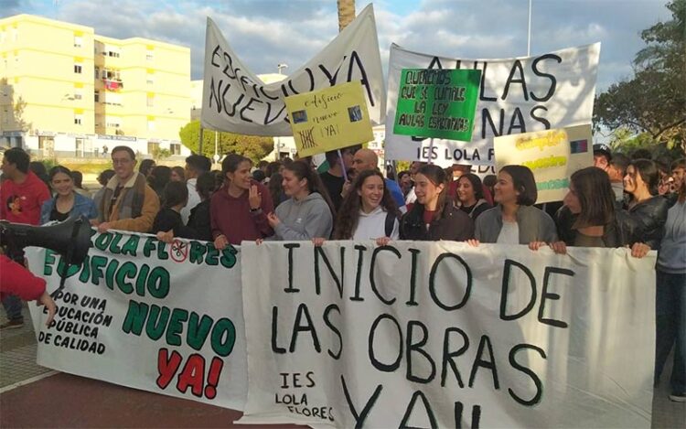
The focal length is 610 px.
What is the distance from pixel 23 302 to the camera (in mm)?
6973

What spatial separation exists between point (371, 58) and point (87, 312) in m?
3.75

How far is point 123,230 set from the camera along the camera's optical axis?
16.4 feet

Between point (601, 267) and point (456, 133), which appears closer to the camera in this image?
point (601, 267)

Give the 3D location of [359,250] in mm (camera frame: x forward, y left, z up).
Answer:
(3869, -102, -227)

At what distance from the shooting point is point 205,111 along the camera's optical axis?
6930 mm

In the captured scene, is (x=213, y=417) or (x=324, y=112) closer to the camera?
(x=213, y=417)

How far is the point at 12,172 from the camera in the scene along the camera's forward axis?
6188 millimetres

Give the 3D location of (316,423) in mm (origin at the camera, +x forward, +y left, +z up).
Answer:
(3867, 172, -1335)

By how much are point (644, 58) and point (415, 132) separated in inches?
681

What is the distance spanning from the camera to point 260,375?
4.08 m

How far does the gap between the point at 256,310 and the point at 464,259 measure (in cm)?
143

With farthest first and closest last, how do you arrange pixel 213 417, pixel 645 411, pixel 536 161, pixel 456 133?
1. pixel 456 133
2. pixel 536 161
3. pixel 213 417
4. pixel 645 411

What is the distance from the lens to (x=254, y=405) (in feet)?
13.3

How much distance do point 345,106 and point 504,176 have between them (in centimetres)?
181

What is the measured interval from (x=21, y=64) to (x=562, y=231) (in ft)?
258

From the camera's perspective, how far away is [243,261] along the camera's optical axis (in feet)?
13.6

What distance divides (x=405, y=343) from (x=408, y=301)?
0.26 meters

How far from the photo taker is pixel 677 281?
14.3 feet

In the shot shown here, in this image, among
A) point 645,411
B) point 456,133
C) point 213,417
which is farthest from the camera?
point 456,133

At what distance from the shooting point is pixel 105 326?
468cm

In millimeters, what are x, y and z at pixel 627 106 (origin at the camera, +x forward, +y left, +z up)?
(20844, -9784, 3706)

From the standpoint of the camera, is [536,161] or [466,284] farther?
[536,161]
